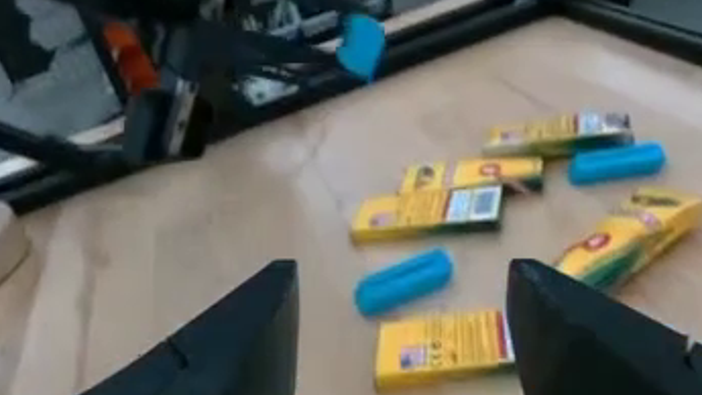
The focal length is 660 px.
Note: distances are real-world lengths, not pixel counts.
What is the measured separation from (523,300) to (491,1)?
2.208 feet

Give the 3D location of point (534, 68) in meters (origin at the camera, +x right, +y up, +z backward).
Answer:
(0.164, 0.116, -0.589)

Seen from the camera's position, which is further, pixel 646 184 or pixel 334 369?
pixel 646 184

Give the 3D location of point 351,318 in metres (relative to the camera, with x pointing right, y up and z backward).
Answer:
(0.000, -0.068, -0.375)

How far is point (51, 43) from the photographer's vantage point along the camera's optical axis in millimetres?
2510

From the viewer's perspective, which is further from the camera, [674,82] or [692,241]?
[674,82]

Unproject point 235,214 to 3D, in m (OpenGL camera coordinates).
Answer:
(-0.091, -0.013, -0.515)

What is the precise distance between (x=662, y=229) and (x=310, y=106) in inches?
15.52

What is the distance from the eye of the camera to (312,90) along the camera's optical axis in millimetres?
657

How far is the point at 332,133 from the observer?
23.37 inches

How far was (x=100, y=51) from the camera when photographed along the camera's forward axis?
246.1 cm

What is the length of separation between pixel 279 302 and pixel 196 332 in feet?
0.045

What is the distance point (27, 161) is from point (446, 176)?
488mm

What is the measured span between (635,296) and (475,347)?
8.6 cm

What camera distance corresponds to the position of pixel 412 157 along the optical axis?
1.681 ft

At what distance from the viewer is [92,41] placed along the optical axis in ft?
8.074

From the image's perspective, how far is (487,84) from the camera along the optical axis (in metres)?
0.587

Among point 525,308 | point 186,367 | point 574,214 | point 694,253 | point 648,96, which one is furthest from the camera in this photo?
point 648,96

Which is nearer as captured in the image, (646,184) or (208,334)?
(208,334)

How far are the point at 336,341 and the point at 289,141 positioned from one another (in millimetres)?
277

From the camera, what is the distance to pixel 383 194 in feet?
1.573

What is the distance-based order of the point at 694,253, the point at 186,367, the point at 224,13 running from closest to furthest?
the point at 186,367 → the point at 224,13 → the point at 694,253

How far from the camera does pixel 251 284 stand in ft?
0.307
